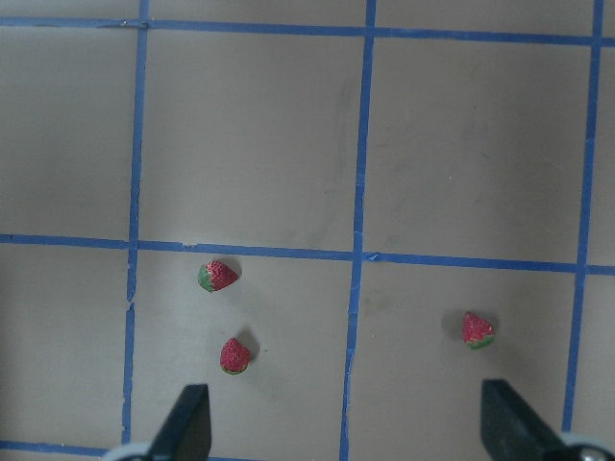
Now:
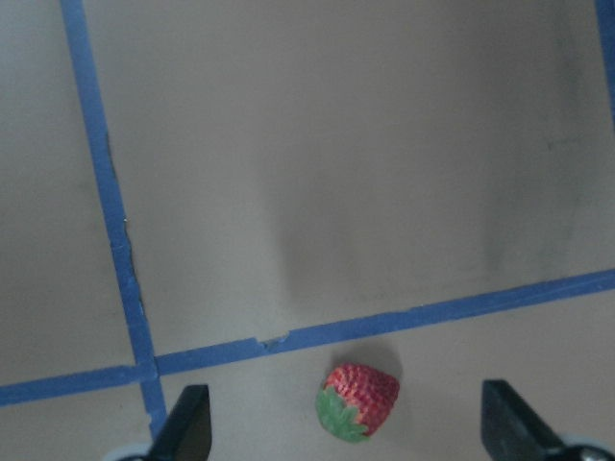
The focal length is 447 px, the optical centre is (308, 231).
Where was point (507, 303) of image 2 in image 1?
[293, 254]
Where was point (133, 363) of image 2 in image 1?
[127, 240]
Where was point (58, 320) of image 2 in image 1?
[100, 214]
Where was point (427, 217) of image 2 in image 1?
[266, 209]
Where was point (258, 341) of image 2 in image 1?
[183, 244]
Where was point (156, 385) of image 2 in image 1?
[135, 252]
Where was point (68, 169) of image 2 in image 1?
[121, 151]
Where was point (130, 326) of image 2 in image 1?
[130, 224]
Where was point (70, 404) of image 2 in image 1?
[96, 252]
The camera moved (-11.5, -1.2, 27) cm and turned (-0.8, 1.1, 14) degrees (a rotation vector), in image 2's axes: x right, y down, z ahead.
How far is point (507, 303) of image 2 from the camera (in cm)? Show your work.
Same point in image 1: (293, 254)
Lens distortion: small
Without the rotation = (293, 254) rotated by (0.8, -1.1, -14) degrees = (290, 252)
Disparity in x = 290 - 507 = -217 px
Pixels from centre = 290 - 308 = -18 px
Depth = (focal length * move right - pixels from centre * move ahead) / disparity = (447 * (-11.5) - (-18) * 27) / (-217) = (-5140.5 - (-486)) / (-217) = -4654.5 / (-217) = 21.4 cm
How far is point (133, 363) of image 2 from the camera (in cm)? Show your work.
Same point in image 1: (127, 240)
Lens distortion: small
Without the rotation = (127, 240) rotated by (0.8, -1.1, -14) degrees = (124, 279)
Disparity in y = 279 - 363 = -84 px
Pixels from centre = 279 - 231 = 48 px
Depth = (focal length * move down - pixels from centre * move ahead) / disparity = (447 * (-1.2) - 48 * 27) / (-84) = (-536.4 - 1296) / (-84) = -1832.4 / (-84) = 21.8 cm
